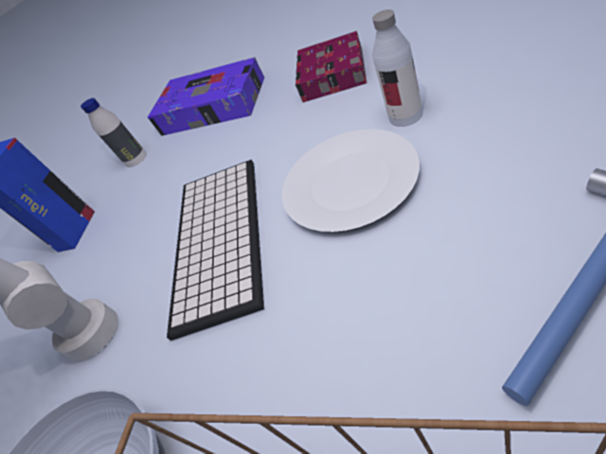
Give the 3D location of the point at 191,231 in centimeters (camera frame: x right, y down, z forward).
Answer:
(-16.9, 0.6, 66.9)

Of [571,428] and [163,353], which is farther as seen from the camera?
[163,353]

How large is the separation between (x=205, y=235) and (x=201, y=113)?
337 millimetres

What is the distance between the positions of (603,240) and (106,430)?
0.566 meters

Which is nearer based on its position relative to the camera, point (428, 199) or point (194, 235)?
point (428, 199)

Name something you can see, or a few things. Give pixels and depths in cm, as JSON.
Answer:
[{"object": "keyboard", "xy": [217, 253], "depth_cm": 61.2}, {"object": "box", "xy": [31, 195], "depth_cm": 71.7}, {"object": "plate", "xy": [350, 180], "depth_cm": 62.8}]

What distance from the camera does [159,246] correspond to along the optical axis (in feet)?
2.285

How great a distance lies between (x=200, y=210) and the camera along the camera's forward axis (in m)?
0.690

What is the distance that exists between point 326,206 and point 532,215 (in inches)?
10.56

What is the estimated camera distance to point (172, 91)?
3.086ft

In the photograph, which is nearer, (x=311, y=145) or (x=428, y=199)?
(x=428, y=199)

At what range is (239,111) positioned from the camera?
854 mm

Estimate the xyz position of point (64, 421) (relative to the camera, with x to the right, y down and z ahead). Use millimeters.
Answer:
(-261, 213, 490)

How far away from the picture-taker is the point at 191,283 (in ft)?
1.941

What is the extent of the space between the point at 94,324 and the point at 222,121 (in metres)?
0.468

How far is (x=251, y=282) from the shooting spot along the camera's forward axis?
0.554 metres

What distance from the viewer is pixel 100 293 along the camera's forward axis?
0.674m

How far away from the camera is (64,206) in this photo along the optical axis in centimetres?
77.2
